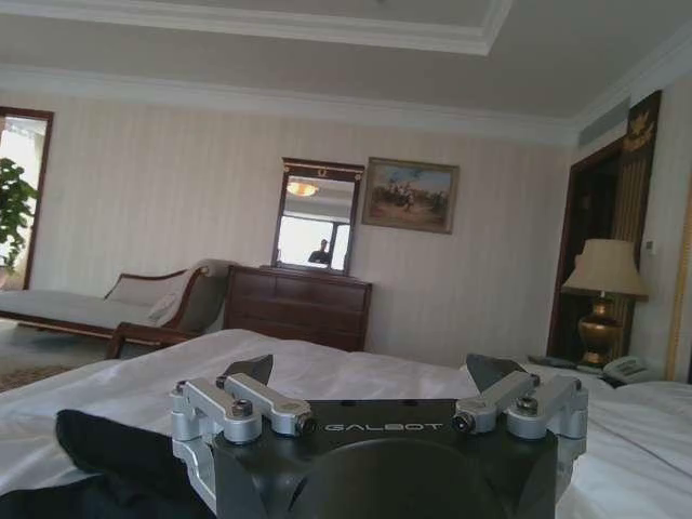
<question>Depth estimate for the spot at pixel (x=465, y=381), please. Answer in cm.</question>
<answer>151.8 cm</answer>
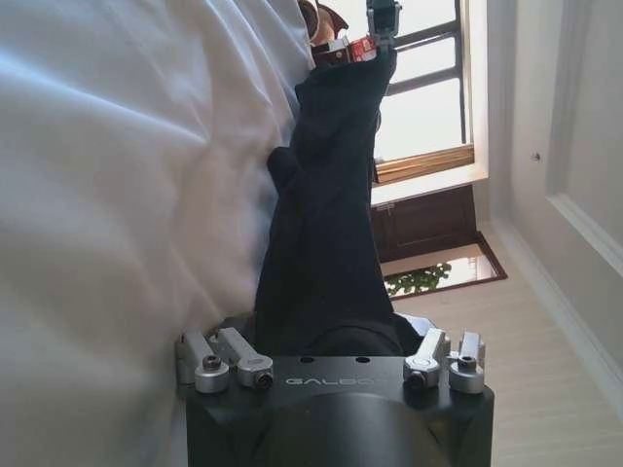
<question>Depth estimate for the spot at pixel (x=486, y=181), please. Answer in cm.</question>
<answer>488.5 cm</answer>
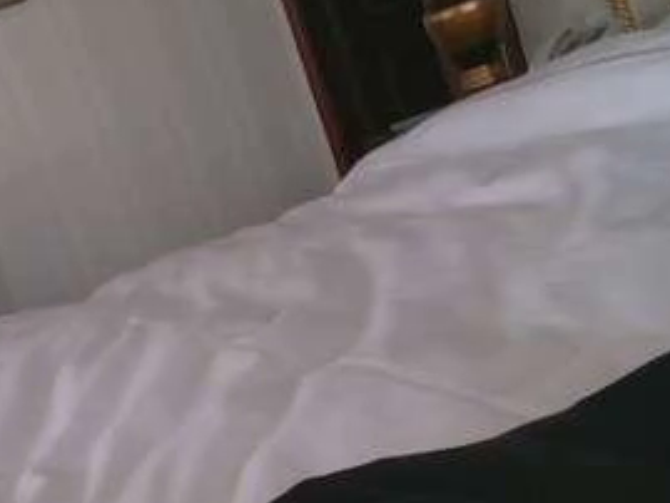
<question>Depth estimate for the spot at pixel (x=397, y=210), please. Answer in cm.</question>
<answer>121.6 cm</answer>
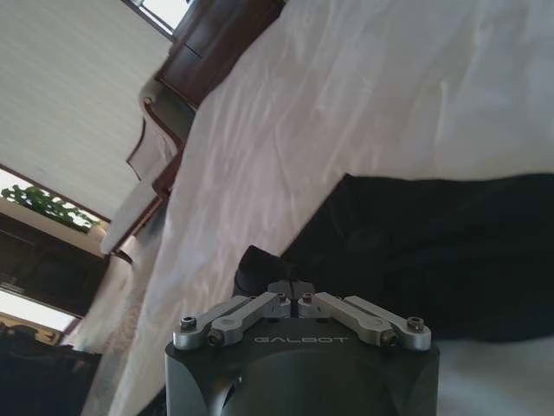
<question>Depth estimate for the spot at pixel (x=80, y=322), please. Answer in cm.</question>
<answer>428.2 cm</answer>
